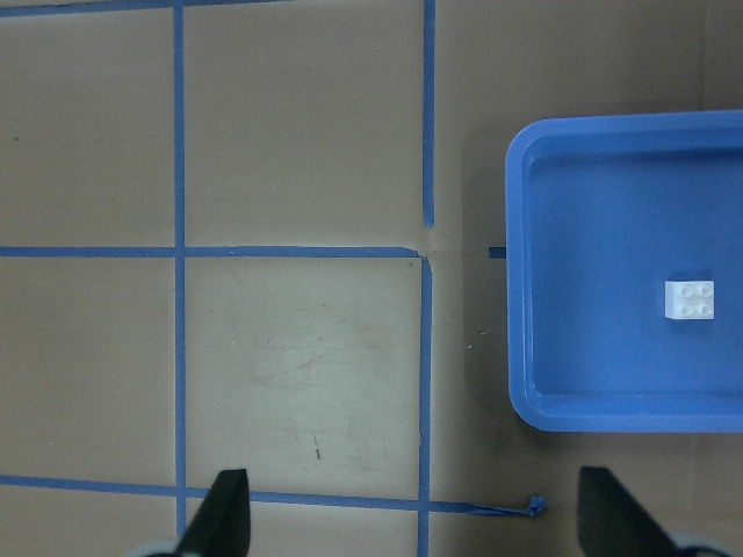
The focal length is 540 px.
Q1. I need the offset from my fingertips to the block @ <690, 298> along my own left/right, up/down and forward/back axes.
A1. Right 25.1 cm, up 0.9 cm and forward 29.8 cm

